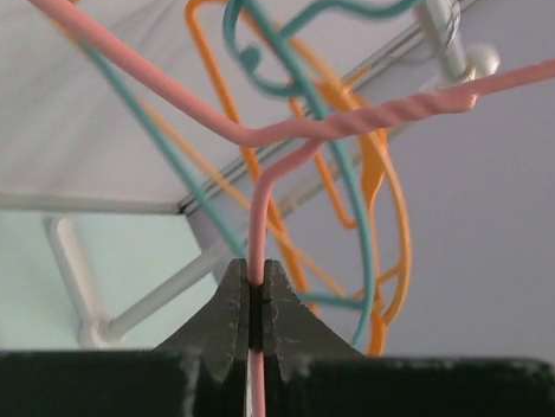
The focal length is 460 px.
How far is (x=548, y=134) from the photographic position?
72.0 centimetres

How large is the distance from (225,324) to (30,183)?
0.663 m

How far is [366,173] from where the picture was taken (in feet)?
1.369

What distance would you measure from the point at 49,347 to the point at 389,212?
0.585 metres

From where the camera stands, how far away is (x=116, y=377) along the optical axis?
3.3cm

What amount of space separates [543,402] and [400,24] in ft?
2.764

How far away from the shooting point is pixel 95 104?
1.879 feet

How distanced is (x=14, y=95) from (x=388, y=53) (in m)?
0.612

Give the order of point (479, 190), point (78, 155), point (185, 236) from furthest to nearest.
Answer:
point (185, 236) → point (479, 190) → point (78, 155)

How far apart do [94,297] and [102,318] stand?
1.30 inches

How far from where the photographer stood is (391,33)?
0.802 m

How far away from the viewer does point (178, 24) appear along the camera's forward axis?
518 mm

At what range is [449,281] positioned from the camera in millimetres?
778

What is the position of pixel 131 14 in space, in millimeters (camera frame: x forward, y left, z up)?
(473, 151, 200)

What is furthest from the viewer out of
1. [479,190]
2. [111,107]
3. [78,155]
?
[479,190]

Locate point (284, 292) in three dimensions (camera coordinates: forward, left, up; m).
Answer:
(0.110, -0.002, -0.020)

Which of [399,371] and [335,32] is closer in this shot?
[399,371]

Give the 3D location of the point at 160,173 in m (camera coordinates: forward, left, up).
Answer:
(0.838, 0.214, 0.064)

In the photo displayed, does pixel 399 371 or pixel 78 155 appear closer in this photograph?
pixel 399 371

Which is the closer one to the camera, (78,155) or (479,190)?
(78,155)

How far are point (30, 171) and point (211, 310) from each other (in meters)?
0.630

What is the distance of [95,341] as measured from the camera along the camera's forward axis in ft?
1.944

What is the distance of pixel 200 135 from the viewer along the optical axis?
2.581ft
